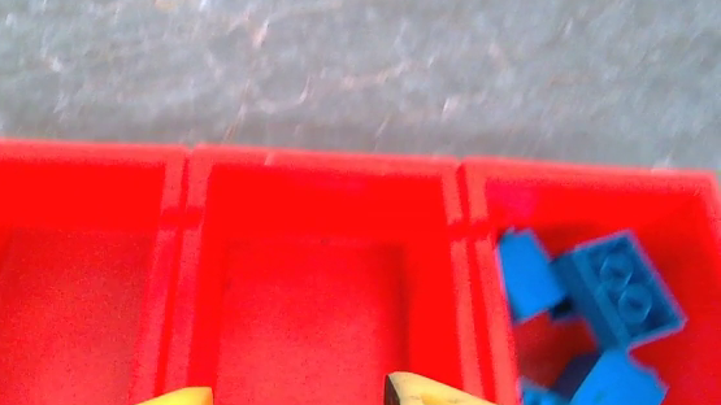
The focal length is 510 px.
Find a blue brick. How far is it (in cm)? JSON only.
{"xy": [615, 287], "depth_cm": 23.5}
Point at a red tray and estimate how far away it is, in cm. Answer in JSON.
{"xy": [73, 282], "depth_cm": 27.6}
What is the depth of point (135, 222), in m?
0.28
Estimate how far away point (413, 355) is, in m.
0.26
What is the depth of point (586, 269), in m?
0.24
